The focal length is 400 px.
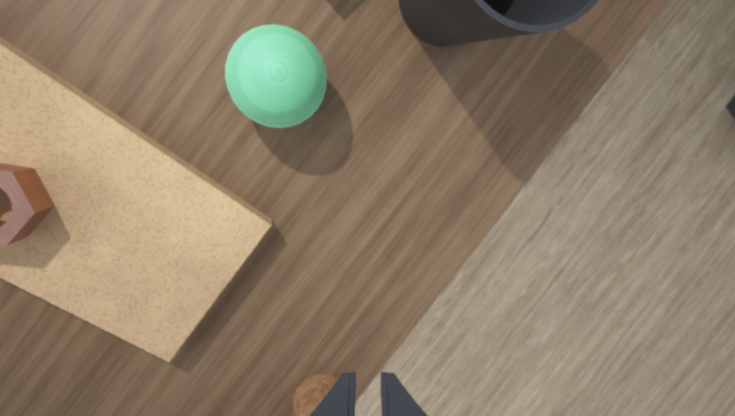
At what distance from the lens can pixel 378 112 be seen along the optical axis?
0.909ft

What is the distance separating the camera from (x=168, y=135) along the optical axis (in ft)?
0.82

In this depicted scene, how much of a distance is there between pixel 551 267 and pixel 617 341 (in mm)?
447

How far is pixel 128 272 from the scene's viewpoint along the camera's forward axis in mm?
239

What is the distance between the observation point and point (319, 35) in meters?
0.26

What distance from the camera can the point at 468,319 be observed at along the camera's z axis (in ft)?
4.33

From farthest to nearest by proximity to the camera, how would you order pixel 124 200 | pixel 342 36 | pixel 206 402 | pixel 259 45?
1. pixel 206 402
2. pixel 342 36
3. pixel 124 200
4. pixel 259 45

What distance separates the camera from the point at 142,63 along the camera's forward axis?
0.782ft

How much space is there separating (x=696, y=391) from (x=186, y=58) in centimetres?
219.6

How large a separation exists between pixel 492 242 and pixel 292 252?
1106 mm

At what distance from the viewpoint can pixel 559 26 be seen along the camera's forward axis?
18.5 centimetres

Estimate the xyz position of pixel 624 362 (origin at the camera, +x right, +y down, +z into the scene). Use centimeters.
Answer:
(97.5, 58.7, 152.0)

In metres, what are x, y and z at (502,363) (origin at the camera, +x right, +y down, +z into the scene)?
(0.467, 0.538, 1.386)

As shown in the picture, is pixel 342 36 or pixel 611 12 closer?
pixel 342 36

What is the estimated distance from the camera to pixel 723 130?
1.42 metres

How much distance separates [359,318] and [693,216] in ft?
5.48

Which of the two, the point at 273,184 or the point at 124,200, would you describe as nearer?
the point at 124,200
